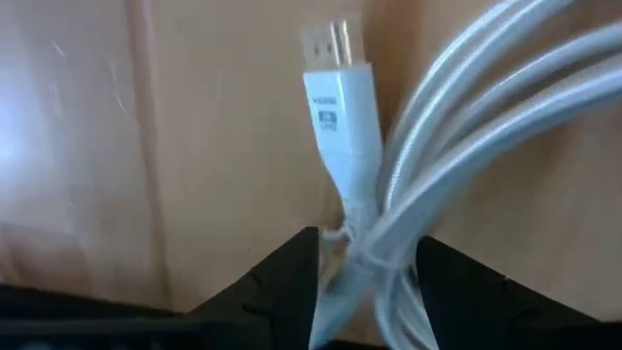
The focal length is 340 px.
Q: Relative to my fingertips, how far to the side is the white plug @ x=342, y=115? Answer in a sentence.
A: The side offset from the fingertips to the white plug @ x=342, y=115 works out to 0.9 centimeters to the left.
